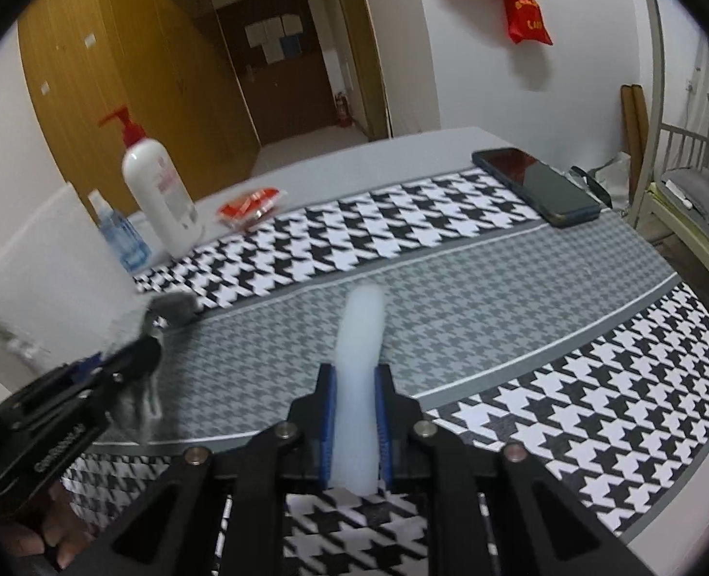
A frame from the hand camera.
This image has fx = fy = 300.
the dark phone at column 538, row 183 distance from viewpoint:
0.252 metres
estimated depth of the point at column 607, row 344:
0.136 metres
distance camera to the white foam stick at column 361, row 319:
0.147 metres
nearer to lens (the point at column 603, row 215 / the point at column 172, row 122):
the point at column 603, row 215
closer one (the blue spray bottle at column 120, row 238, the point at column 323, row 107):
the blue spray bottle at column 120, row 238
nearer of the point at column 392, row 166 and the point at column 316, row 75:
the point at column 392, row 166
